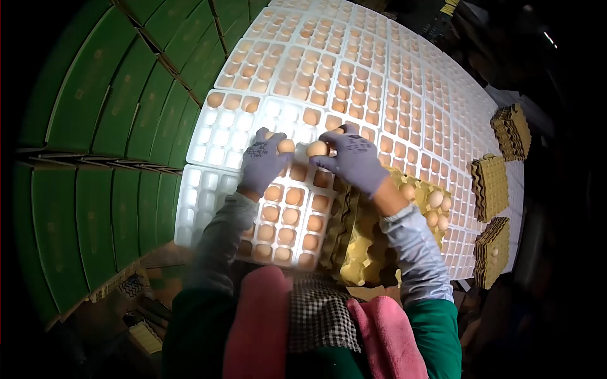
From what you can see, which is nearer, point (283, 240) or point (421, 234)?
point (421, 234)

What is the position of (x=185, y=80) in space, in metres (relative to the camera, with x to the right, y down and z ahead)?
(-0.293, -0.280, 0.335)

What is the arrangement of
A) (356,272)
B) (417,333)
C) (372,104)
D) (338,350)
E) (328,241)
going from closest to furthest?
(338,350)
(417,333)
(356,272)
(328,241)
(372,104)

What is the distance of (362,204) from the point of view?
0.39 meters

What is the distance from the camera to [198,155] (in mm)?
485

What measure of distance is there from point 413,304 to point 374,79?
2.390 ft

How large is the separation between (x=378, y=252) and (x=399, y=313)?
193mm

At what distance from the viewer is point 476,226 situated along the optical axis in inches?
27.28

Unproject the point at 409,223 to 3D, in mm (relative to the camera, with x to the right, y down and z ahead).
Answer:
(152, 39, 259)

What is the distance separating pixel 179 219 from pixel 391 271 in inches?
23.33

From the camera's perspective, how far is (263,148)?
37.9 centimetres

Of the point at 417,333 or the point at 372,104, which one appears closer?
the point at 417,333

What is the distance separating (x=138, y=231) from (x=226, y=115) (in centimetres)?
39.5

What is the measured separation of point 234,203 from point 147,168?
22.2cm

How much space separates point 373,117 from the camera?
0.60 meters

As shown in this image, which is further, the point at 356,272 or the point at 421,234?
the point at 356,272

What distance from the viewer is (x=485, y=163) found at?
0.59m

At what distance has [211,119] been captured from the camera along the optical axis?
1.617 ft

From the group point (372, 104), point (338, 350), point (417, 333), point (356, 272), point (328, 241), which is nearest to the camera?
point (338, 350)

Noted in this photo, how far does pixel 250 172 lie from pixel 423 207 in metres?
0.41

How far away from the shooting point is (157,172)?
1.150 feet

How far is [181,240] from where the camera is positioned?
49.3 cm

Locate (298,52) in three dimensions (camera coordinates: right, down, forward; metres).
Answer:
(-0.028, -0.498, 0.530)
